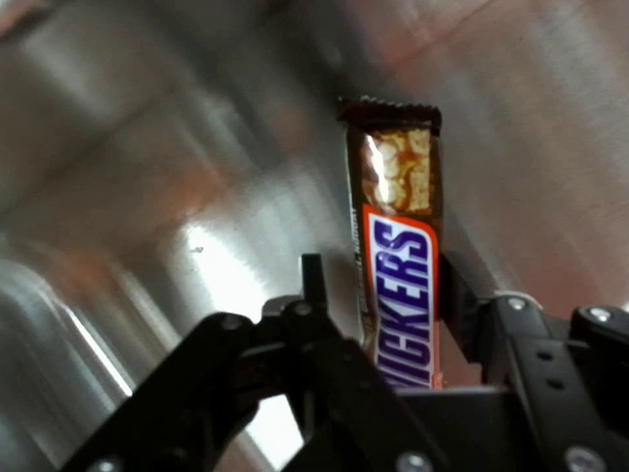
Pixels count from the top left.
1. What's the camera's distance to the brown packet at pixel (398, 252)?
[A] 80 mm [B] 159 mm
[B] 159 mm
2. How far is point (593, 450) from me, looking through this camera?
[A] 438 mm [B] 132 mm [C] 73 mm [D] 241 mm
[C] 73 mm
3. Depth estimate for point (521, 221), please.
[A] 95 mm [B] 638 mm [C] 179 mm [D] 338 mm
[C] 179 mm
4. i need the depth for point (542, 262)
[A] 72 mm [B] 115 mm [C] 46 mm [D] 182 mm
[D] 182 mm
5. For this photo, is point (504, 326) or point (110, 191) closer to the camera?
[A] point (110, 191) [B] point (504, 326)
[B] point (504, 326)
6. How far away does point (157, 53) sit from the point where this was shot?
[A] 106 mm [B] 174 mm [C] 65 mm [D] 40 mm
[B] 174 mm
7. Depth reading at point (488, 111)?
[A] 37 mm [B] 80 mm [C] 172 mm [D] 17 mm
[C] 172 mm
